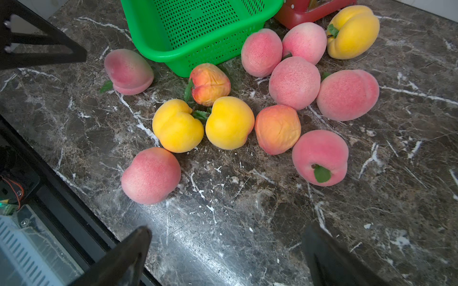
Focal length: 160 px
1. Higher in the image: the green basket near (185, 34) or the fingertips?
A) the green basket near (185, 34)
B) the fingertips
A)
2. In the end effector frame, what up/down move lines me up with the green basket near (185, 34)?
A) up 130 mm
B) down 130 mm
A)
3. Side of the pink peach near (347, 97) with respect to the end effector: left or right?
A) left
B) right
B)
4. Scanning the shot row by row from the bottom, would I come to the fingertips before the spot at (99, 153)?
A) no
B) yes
B)
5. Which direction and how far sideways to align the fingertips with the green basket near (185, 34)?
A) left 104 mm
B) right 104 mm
A)
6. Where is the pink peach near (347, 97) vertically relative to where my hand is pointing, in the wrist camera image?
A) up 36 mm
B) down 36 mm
A)
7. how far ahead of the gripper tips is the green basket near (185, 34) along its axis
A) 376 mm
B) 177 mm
A)
